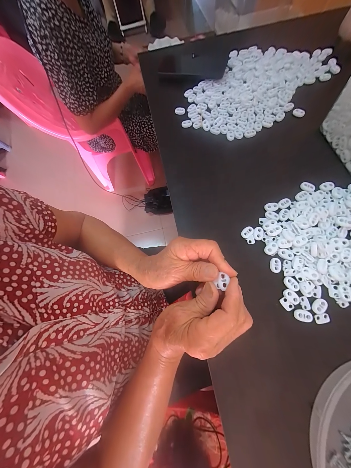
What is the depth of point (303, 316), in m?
0.221
